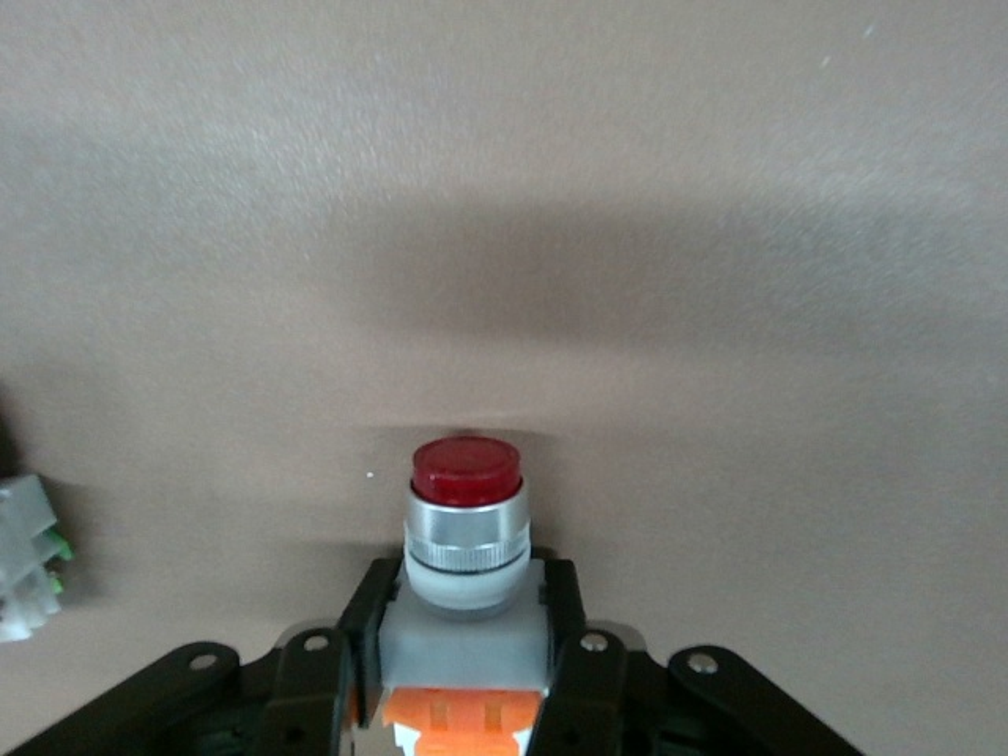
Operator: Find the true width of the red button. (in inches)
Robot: 0.9 inches
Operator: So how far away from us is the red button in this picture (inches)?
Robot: 4.9 inches
